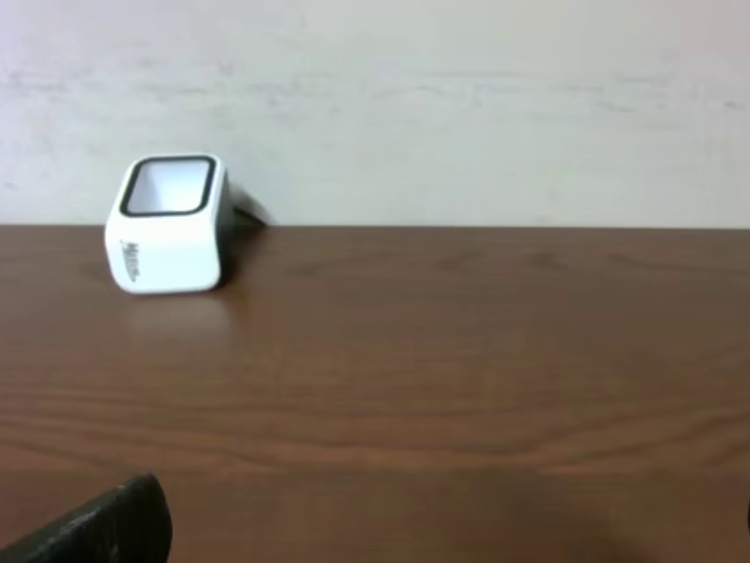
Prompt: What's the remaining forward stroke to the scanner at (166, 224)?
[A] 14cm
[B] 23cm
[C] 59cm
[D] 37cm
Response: D

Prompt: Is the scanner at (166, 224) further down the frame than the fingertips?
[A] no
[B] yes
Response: A

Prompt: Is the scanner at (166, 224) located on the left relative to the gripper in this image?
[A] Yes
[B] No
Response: A

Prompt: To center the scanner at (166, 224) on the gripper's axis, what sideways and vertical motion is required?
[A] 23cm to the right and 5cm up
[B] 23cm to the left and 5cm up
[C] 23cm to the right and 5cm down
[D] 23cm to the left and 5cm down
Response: D

